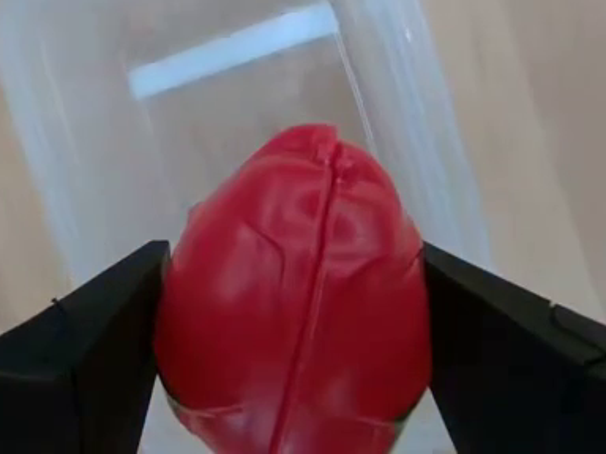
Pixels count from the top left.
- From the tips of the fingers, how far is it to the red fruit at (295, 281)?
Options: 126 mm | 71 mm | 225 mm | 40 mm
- 40 mm
